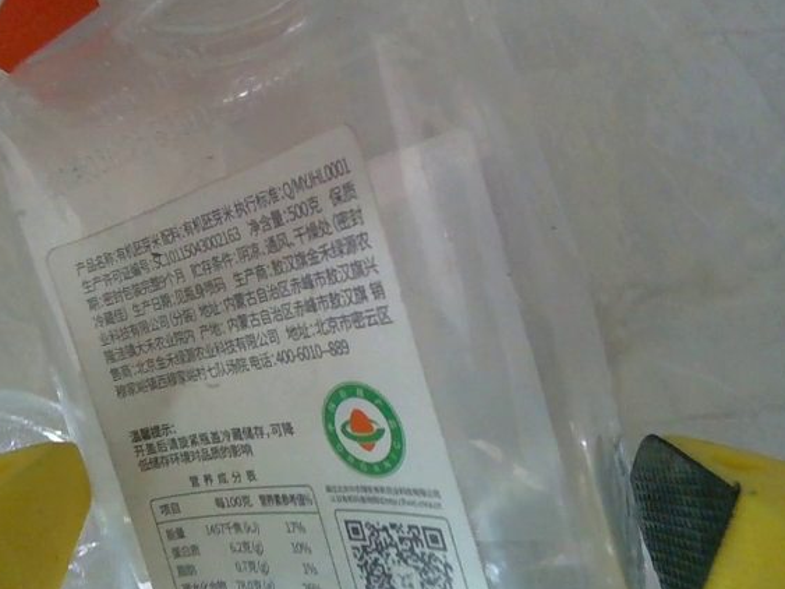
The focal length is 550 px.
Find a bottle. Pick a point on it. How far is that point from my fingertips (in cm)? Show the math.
Where the fingertips would meet: at (359, 468), depth ≈ 9.3 cm
Bottle: at (299, 249), depth ≈ 13.3 cm
Forward = object depth - fingertip depth = 13.3 - 9.3 = 4.0 cm
Right of the fingertips ≈ -1.4 cm
Down from the fingertips ≈ -3.8 cm
Straight-line distance = √(forward² + right² + down²) = √(4.0² + (-1.4)² + (-3.8)²) = 5.7 cm
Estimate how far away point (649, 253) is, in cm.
12.4
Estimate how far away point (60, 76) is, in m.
0.138
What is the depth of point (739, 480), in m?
0.072
